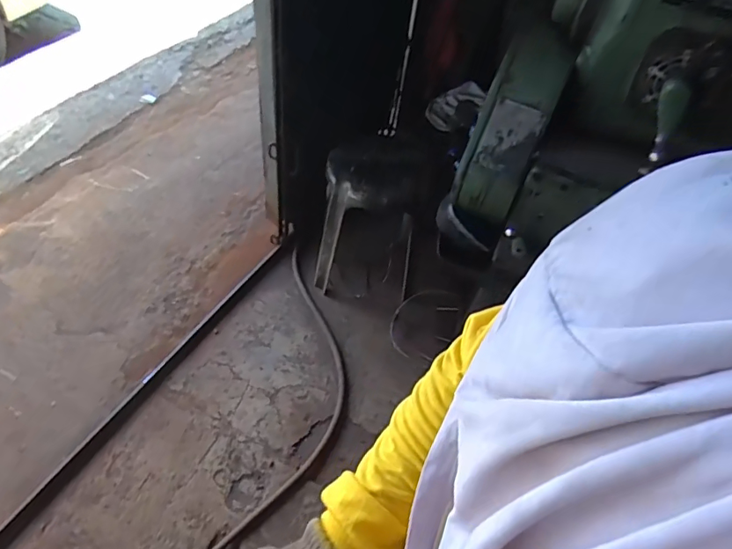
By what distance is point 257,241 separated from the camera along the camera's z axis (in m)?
1.796

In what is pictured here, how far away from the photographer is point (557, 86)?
98.9cm

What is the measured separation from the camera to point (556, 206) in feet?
3.390

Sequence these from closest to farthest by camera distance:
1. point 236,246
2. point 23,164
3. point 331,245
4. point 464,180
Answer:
point 464,180 < point 331,245 < point 236,246 < point 23,164

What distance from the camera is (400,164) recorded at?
5.254 feet

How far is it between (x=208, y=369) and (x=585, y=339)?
4.700 feet

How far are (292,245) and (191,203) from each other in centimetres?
50.8

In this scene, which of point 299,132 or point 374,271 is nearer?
point 299,132

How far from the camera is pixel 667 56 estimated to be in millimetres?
869

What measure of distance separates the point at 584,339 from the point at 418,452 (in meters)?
0.224

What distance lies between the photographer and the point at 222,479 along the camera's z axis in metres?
1.316

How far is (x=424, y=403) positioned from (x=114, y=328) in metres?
1.422

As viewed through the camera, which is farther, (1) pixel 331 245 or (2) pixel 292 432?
(1) pixel 331 245

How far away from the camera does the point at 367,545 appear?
1.231 feet

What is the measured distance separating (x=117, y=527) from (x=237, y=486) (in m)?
0.297

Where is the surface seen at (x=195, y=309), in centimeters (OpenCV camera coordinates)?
(-55.8, 11.4, 163.8)

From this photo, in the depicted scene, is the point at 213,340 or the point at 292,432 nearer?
the point at 292,432

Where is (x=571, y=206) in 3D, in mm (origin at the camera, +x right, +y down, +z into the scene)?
(404, -134, 1015)

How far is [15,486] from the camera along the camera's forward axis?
4.162 feet

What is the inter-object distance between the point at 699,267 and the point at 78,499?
144.9 centimetres

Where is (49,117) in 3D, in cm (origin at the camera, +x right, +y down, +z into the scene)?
(-154.5, -76.7, 241.7)

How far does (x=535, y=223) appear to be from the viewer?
3.506 ft

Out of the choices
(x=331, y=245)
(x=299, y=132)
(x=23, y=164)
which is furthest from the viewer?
(x=23, y=164)
